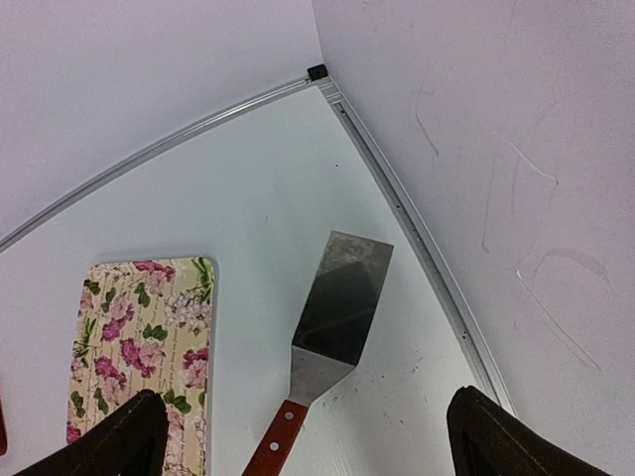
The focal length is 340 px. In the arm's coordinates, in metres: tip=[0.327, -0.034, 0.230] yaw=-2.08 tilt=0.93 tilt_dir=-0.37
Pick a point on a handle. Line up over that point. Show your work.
Handle: pixel (272, 451)
Spot straight below the gripper: (357, 399)
Error right in the image ≈ -0.063 m
Error up in the image ≈ -0.042 m
Image right, in the arm's axes = (cos(yaw), sin(yaw)) = (cos(-2.08), sin(-2.08)) = (-0.487, -0.873)
Image up, in the arm's axes = (-sin(yaw), cos(yaw)) = (0.873, -0.487)
Move = error right × image right + error up × image up = -0.063 × (-0.487, -0.873) + (-0.042) × (0.873, -0.487) = (-0.006, 0.075) m
Goal = tip + move = (0.327, -0.034) + (-0.006, 0.075) = (0.321, 0.041) m
Distance to move = √((-0.006)² + 0.075²) = 0.075 m
Already lined up (within 0.02 m)? 0.075 ≥ 0.02, so no
